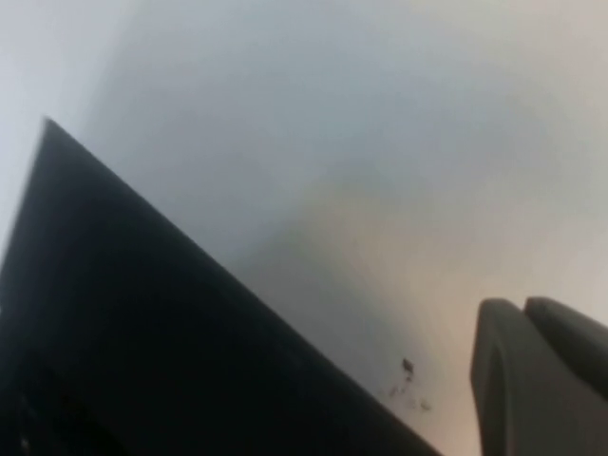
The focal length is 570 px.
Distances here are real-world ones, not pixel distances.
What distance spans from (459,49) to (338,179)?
2.38 inches

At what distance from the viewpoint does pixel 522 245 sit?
18.8 centimetres

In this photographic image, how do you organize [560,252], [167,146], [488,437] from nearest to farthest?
1. [488,437]
2. [560,252]
3. [167,146]

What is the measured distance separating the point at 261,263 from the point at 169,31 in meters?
0.11

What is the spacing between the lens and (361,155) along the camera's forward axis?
210 mm

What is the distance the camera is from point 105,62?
25.3 centimetres

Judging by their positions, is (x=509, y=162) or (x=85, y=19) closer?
(x=509, y=162)

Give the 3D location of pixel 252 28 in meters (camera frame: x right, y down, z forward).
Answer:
(-0.020, -0.084, 0.230)

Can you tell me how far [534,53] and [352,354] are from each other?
118mm

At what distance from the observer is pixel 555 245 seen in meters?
0.18

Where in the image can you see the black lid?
(143,332)

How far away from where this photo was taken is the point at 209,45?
0.24 m

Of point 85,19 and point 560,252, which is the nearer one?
point 560,252

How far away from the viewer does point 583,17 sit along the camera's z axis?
0.617 feet

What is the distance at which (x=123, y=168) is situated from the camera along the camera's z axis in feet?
0.81

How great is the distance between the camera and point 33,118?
0.871 feet

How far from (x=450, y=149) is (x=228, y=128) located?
0.09 m

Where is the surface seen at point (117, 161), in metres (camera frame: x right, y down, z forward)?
(-0.079, -0.034, 0.247)
